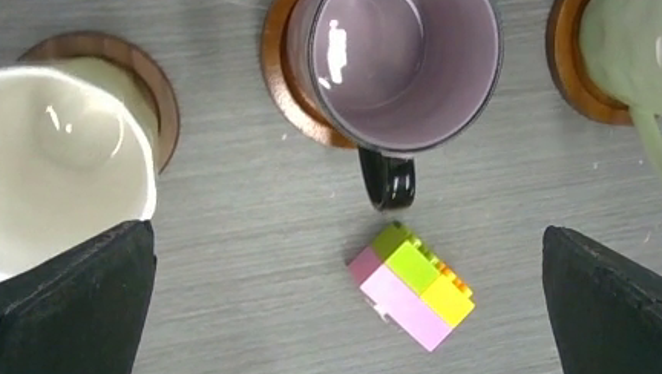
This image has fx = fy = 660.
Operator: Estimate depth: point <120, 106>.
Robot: 24.1 centimeters
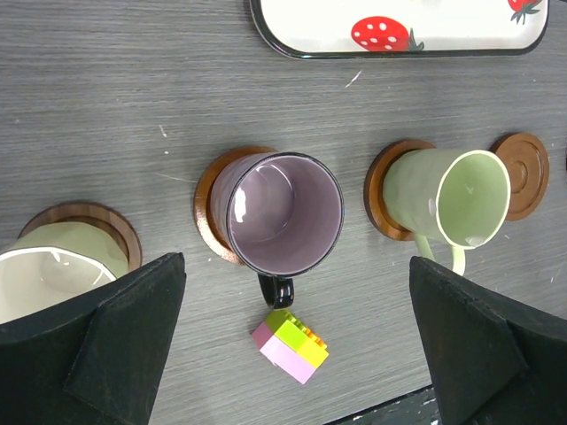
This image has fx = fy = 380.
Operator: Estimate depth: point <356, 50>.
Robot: 35.7 centimeters
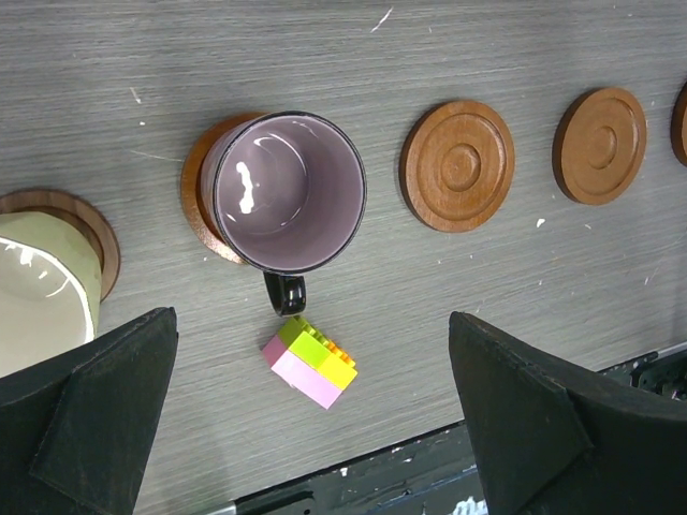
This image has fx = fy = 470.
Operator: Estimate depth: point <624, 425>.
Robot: 6.5 centimeters
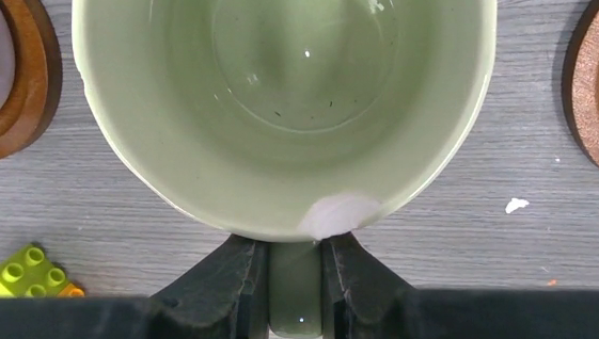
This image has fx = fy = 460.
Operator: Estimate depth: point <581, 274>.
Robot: 22.0 centimeters
